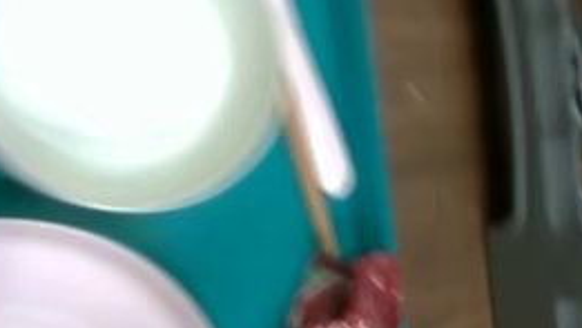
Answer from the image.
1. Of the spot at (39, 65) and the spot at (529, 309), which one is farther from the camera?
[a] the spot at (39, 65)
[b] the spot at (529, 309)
b
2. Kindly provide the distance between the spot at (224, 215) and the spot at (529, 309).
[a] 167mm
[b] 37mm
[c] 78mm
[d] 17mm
a
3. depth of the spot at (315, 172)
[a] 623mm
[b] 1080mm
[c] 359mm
c
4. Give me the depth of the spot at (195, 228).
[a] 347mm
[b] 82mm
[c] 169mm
a
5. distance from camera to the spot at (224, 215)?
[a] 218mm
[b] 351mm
b
